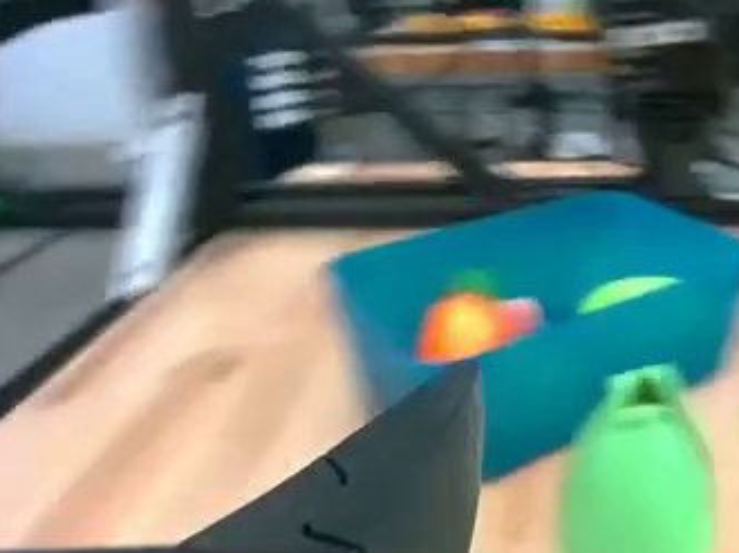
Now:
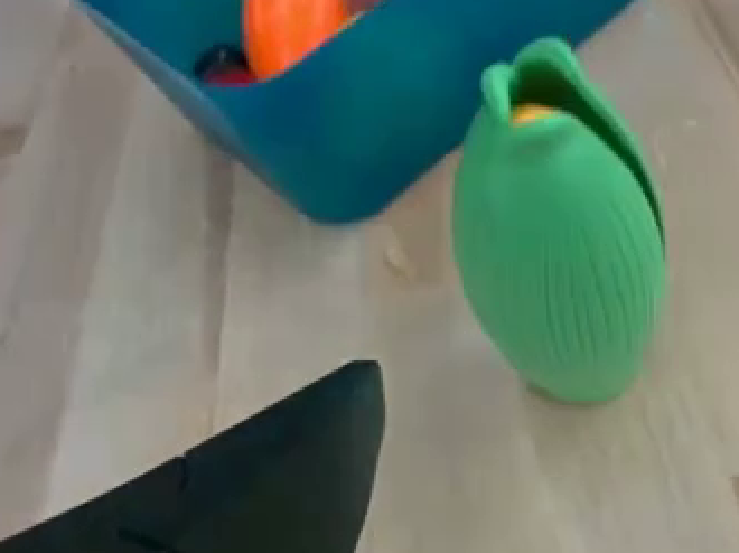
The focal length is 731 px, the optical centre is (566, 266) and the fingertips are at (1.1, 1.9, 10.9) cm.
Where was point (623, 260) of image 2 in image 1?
[680, 532]
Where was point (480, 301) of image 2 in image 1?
[570, 544]
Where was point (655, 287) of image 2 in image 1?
out of view
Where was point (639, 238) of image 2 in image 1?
[694, 512]
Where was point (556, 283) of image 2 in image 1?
[631, 533]
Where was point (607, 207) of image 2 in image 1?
[677, 479]
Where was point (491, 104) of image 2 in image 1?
[610, 395]
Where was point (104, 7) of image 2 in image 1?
[350, 294]
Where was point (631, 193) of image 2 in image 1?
[696, 474]
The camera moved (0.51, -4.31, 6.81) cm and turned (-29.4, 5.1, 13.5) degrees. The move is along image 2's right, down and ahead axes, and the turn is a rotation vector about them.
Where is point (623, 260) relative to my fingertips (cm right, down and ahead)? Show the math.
In image 1: (680, 532)
Lens distortion: small
Corrected for the turn = (680, 532) rotated by (29.4, -5.1, -13.5) degrees = (622, 123)
Parallax in y = 123 − 260 = -137 px
Pixels from centre = 123 − 266 = -143 px
Depth = (focal length × move down − pixels from centre × move ahead) / parallax = (731 × (-4.31) − (-143) × 6.81) / (-137) = (-3150.61 − (-973.83)) / (-137) = -2176.78 / (-137) = 15.9 cm
Right of the camera = (x − centre x) × depth / focal length = (623 − 566) × 15.9 / 731 = 1.2 cm
Down from the camera = (y − centre y) × depth / focal length = (260 − 266) × 15.9 / 731 = -0.1 cm
Offset = (right, down, depth) − fingertips = (1.2, -0.1, 15.9) − (1.1, 1.9, 10.9) = (0.1, -2.0, 5.0) cm
Between the fingers? no
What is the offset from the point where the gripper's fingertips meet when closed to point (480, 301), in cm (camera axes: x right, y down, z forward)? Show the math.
In image 1: (570, 544)
Lens distortion: small
Corrected for the turn = (570, 544) rotated by (29.4, -5.1, -13.5) degrees = (524, 158)
Parallax in y = 158 − 301 = -143 px
Pixels from centre = 158 − 266 = -108 px
Depth = (focal length × move down − pixels from centre × move ahead) / parallax = (731 × (-4.31) − (-108) × 6.81) / (-143) = (-3150.61 − (-735.48)) / (-143) = -2415.13 / (-143) = 16.9 cm
Right of the camera = (x − centre x) × depth / focal length = (480 − 566) × 16.9 / 731 = -2.0 cm
Down from the camera = (y − centre y) × depth / focal length = (301 − 266) × 16.9 / 731 = 0.8 cm
Offset = (right, down, depth) − fingertips = (-2.0, 0.8, 16.9) − (1.1, 1.9, 10.9) = (-3.1, -1.1, 6.0) cm
Between the fingers? no
